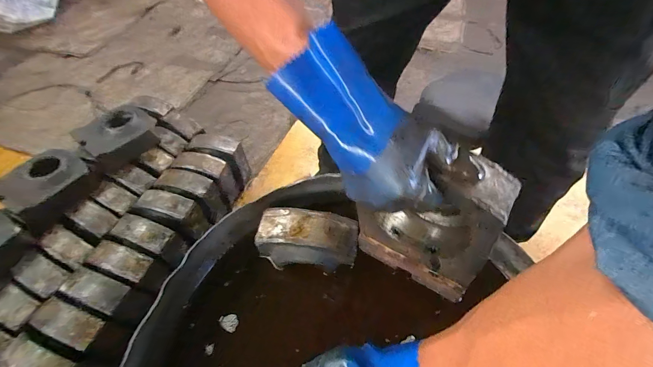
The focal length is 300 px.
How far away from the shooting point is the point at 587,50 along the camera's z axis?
442 mm

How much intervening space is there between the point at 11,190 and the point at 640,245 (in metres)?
1.111

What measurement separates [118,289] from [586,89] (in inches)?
38.85

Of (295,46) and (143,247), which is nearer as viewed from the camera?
(295,46)

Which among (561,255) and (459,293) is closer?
(561,255)

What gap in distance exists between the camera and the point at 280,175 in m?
1.079

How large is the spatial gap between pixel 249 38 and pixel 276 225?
0.283 meters

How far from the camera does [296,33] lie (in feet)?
0.842

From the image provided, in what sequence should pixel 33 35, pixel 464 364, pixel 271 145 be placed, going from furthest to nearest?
pixel 33 35
pixel 271 145
pixel 464 364

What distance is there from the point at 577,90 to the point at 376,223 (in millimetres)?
404

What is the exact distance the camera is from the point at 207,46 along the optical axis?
5.581 ft

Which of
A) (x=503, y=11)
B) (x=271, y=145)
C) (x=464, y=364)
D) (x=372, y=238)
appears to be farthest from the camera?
(x=503, y=11)

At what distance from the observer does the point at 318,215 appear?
0.476 m

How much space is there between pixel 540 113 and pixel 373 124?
440mm

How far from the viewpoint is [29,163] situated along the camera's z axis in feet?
2.684

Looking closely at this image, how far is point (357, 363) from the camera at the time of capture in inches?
12.54

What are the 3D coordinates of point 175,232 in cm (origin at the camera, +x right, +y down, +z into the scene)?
(-38.5, 12.4, 75.8)

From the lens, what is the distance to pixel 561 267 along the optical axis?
16.9 centimetres

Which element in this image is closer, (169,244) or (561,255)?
(561,255)

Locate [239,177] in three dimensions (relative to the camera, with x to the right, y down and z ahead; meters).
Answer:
(-0.288, -0.019, 0.982)

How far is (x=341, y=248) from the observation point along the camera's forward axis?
46.3 cm

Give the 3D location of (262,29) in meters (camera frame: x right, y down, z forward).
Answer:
(-0.057, -0.136, 0.261)

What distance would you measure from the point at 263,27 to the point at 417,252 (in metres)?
0.306
